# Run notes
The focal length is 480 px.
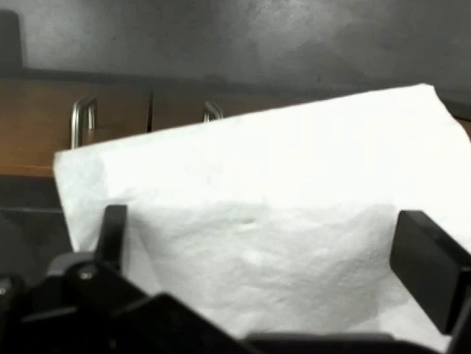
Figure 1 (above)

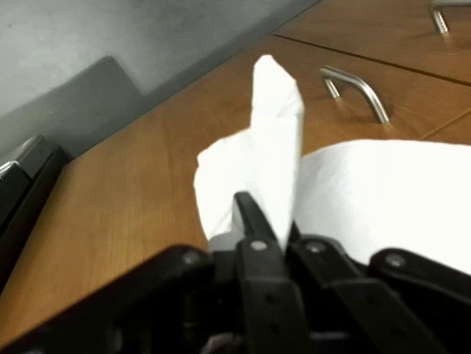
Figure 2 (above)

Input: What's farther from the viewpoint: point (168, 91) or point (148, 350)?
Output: Point (168, 91)
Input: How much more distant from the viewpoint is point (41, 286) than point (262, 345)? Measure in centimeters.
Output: Approx. 37.4 centimeters
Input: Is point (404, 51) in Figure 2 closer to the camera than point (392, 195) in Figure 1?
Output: No
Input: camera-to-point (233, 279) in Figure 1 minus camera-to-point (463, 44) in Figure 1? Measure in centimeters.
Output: Approx. -89.8 centimeters
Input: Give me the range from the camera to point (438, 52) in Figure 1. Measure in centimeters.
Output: Approx. 106.3 centimeters
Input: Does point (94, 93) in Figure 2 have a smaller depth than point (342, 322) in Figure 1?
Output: No
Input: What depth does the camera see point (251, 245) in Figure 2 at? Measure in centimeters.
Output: Approx. 12.8 centimeters
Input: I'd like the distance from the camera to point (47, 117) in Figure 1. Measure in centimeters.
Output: Approx. 47.9 centimeters
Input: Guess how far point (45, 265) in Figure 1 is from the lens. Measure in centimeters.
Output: Approx. 15.9 centimeters
